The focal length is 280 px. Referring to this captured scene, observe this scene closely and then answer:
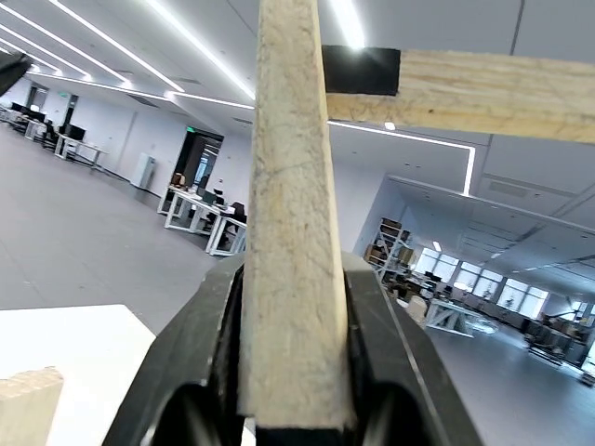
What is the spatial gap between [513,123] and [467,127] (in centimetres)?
1.8

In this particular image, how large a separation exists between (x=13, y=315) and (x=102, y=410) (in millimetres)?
306

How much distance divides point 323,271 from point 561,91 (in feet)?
0.447

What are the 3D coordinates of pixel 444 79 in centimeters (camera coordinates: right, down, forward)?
(6.3, -6.8, 11.8)

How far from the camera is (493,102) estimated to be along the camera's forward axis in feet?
0.375

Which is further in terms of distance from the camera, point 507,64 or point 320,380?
point 507,64

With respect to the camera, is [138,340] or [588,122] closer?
[588,122]

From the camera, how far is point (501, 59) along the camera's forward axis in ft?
0.402

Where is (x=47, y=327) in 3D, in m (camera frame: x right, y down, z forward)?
(-0.487, 0.171, 0.557)

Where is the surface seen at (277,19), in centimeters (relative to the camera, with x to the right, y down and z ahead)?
(-0.5, -7.3, 9.3)

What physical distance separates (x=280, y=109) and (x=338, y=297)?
52 millimetres

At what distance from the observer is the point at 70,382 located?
0.458m

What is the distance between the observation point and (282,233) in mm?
66

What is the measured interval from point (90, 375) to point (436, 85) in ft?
2.061

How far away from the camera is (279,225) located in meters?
0.067

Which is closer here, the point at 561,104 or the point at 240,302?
the point at 240,302

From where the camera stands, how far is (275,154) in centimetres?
7.1

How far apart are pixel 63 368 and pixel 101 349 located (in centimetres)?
8.0

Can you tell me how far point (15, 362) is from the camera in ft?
1.476

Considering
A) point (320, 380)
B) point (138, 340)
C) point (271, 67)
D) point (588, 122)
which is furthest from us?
point (138, 340)

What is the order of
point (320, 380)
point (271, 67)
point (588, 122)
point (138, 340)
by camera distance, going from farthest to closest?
point (138, 340) → point (588, 122) → point (271, 67) → point (320, 380)

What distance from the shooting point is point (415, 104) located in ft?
0.374

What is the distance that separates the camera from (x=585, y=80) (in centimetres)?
11.8
